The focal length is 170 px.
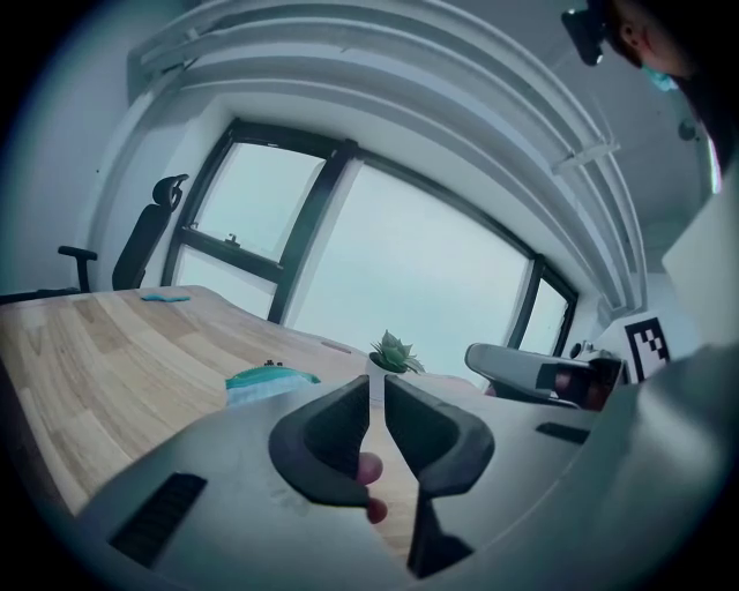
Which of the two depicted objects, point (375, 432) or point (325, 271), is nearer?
point (375, 432)

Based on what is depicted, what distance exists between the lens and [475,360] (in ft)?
0.440

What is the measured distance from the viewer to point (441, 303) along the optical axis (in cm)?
109.3

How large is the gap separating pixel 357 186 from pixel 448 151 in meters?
0.552

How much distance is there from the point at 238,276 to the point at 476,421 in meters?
1.190

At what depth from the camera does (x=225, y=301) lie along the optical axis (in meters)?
0.591

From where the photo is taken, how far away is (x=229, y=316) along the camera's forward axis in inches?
19.41

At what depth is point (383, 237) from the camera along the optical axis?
40.01 inches

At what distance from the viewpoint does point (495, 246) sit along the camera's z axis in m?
1.123

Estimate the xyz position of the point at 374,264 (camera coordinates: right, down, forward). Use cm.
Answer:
(1.0, -17.0, 102.1)

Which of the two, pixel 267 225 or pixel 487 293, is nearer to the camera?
pixel 267 225

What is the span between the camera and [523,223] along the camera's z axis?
905 mm

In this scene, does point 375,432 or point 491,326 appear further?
point 491,326

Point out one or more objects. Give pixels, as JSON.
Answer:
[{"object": "pouch", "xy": [271, 380]}]

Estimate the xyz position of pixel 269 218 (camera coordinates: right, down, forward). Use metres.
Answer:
(-0.613, -0.445, 0.902)

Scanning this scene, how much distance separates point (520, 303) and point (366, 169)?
1.526 metres

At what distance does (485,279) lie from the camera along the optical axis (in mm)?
1129

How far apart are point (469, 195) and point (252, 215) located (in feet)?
4.475
